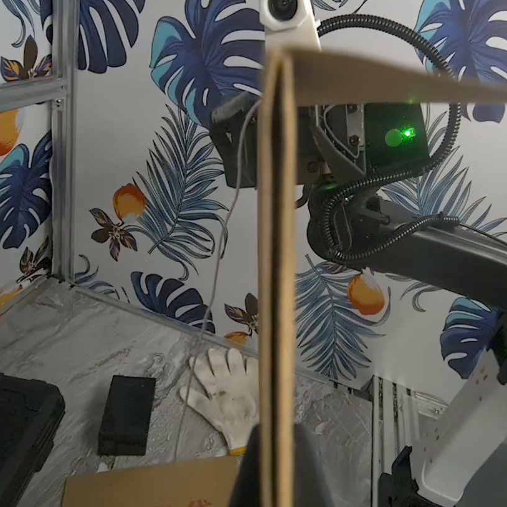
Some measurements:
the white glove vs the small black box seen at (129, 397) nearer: small black box
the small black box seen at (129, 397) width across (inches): 2.7
